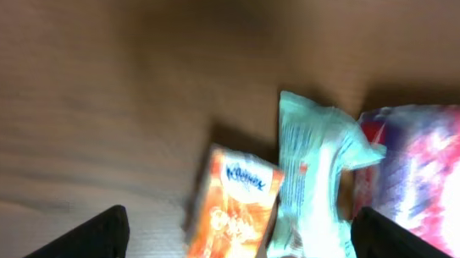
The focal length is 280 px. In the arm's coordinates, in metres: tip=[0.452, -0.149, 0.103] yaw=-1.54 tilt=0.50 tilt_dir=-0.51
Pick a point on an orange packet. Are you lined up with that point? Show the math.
Orange packet: at (245, 179)
Going straight down, the gripper lands at: (196, 168)
Error right in the picture ≈ 0.026 m
Error up in the picture ≈ -0.003 m
Picture right, in the arm's axes = (cos(yaw), sin(yaw)) = (cos(-1.54), sin(-1.54)) = (0.031, -1.000)
Picture up, in the arm's axes = (-sin(yaw), cos(yaw)) = (1.000, 0.031)
Move = error right × picture right + error up × picture up = 0.026 × (0.031, -1.000) + (-0.003) × (1.000, 0.031) = (-0.002, -0.026) m
Target = tip + move = (0.452, -0.149) + (-0.002, -0.026) = (0.450, -0.175) m
Length of the move = √((-0.002)² + (-0.026)²) = 0.026 m
Lined up (within 0.02 m)? 0.026 ≥ 0.02, so no
